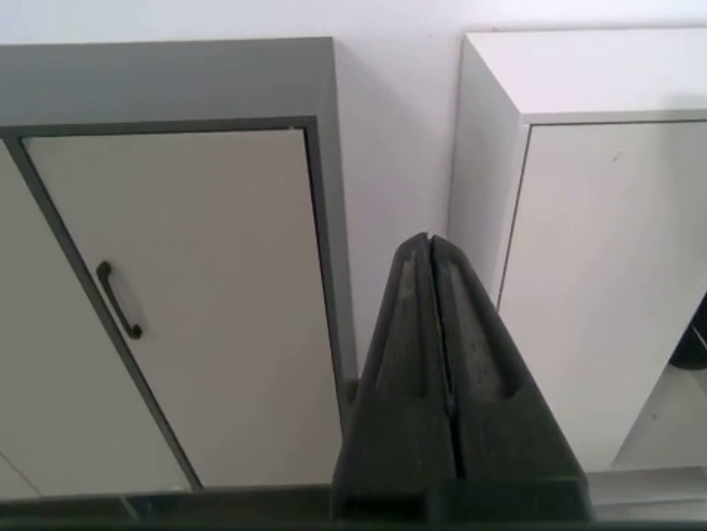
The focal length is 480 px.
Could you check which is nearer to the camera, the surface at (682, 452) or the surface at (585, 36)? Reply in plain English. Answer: Looks like the surface at (585, 36).
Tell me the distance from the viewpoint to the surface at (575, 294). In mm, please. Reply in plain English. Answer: It's 504 mm away.
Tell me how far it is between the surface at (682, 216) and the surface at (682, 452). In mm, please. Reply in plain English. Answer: roughly 551 mm
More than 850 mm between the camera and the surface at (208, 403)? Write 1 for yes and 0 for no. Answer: 0
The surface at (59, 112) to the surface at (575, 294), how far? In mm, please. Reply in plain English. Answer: Around 508 mm.
